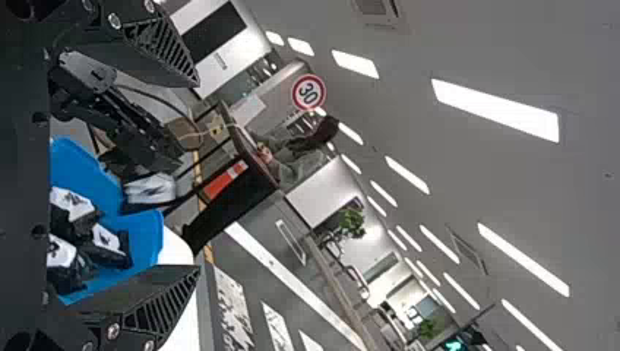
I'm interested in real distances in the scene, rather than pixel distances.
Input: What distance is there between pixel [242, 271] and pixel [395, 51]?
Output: 2.85 m
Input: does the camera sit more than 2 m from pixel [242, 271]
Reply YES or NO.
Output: YES
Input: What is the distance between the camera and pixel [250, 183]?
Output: 2.22 m
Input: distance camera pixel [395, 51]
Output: 3.37 m
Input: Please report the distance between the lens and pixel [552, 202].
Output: 2.75 m
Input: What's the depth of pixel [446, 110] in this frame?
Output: 3.28 m
